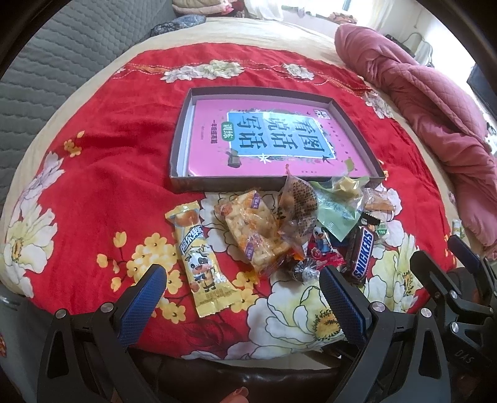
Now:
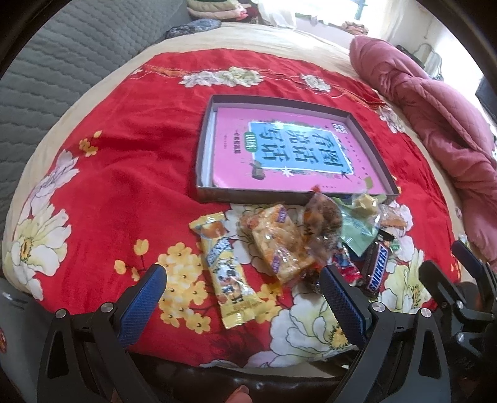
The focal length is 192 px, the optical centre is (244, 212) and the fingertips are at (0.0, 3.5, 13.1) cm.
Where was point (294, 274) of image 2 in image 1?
[270, 261]
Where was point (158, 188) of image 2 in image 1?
[136, 181]
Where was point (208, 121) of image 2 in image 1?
[185, 114]
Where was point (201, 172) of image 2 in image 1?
[176, 163]
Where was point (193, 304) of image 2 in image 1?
[168, 293]
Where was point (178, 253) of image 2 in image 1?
[154, 243]
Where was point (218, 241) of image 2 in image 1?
[190, 229]
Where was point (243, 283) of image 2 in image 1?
[216, 271]
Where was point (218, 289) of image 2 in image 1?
[190, 277]
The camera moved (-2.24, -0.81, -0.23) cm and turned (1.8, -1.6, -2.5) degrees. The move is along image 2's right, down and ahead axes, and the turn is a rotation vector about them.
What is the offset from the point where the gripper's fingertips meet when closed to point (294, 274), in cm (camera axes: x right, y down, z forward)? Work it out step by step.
Same point in image 1: (270, 261)
Lens distortion: too large to triangulate
Depth by eye ≈ 17.6 cm
Right of the camera ≈ 4.9 cm
Down from the camera ≈ 6.1 cm
Offset = (right, down, depth) - fingertips = (4.9, 6.1, 17.6) - (0.0, 3.5, 13.1) = (4.9, 2.6, 4.5) cm
Between the fingers? no
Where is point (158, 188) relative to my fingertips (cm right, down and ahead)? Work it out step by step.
Same point in image 1: (136, 181)
Lens distortion: too large to triangulate
Depth by eye ≈ 21.2 cm
Right of the camera ≈ -10.2 cm
Down from the camera ≈ -2.9 cm
Offset = (right, down, depth) - fingertips = (-10.2, -2.9, 21.2) - (0.0, 3.5, 13.1) = (-10.2, -6.4, 8.1) cm
Between the fingers? no
